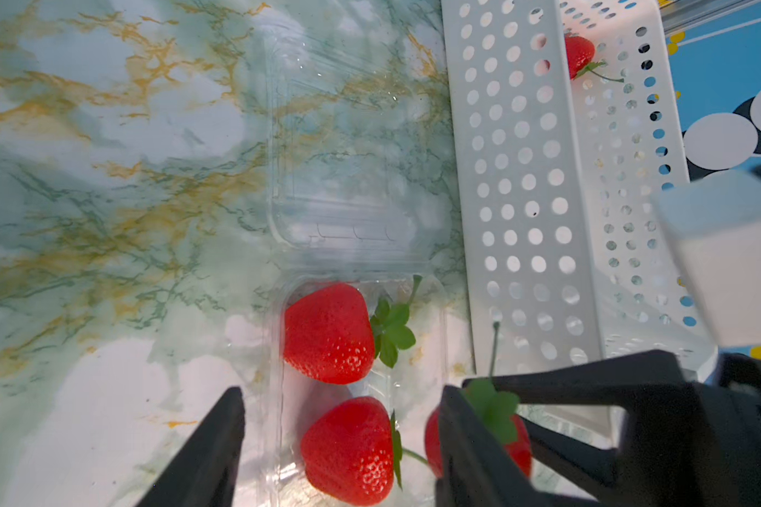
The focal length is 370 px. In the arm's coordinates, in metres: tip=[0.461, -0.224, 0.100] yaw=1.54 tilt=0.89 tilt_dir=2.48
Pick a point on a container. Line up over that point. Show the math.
Container: pixel (352, 235)
Spot straight below the gripper: (225, 358)
Offset right in the image ≈ 0.068 m
Offset up in the image ≈ 0.054 m
Image right, in the arm's axes = (cos(yaw), sin(yaw)) = (cos(1.54), sin(1.54)) = (0.031, 1.000)
Image up, in the arm's axes = (-sin(yaw), cos(yaw)) = (-1.000, 0.031)
Move = offset right * image right + offset up * image up = 0.068 * (0.031, 1.000) + 0.054 * (-1.000, 0.031) = (-0.052, 0.070) m
New position = tip + move = (0.461, -0.224) + (-0.052, 0.070) = (0.409, -0.154) m
Distance to move = sqrt((-0.052)^2 + 0.070^2) = 0.087 m
Lined up already (within 0.02 m)? 0.087 >= 0.02, so no
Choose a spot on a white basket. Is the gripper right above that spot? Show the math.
White basket: pixel (567, 150)
Spot straight below the gripper: (225, 358)
Offset right in the image ≈ 0.151 m
Offset up in the image ≈ 0.094 m
Image right, in the arm's axes = (cos(yaw), sin(yaw)) = (cos(1.54), sin(1.54)) = (0.031, 1.000)
Image up, in the arm's axes = (-sin(yaw), cos(yaw)) = (-1.000, 0.031)
Move = offset right * image right + offset up * image up = 0.151 * (0.031, 1.000) + 0.094 * (-1.000, 0.031) = (-0.089, 0.154) m
New position = tip + move = (0.461, -0.224) + (-0.089, 0.154) = (0.372, -0.070) m
Distance to move = sqrt((-0.089)^2 + 0.154^2) = 0.178 m
Lined up (within 0.02 m)? 0.178 >= 0.02, so no
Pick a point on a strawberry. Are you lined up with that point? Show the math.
Strawberry: pixel (352, 444)
Spot straight below the gripper: (225, 358)
Offset right in the image ≈ 0.050 m
Offset up in the image ≈ -0.035 m
Image right, in the arm's axes = (cos(yaw), sin(yaw)) = (cos(1.54), sin(1.54)) = (0.031, 1.000)
Image up, in the arm's axes = (-sin(yaw), cos(yaw)) = (-1.000, 0.031)
Move = offset right * image right + offset up * image up = 0.050 * (0.031, 1.000) + (-0.035) * (-1.000, 0.031) = (0.037, 0.049) m
New position = tip + move = (0.461, -0.224) + (0.037, 0.049) = (0.498, -0.175) m
Distance to move = sqrt(0.037^2 + 0.049^2) = 0.061 m
Lined up (within 0.02 m)? 0.061 >= 0.02, so no
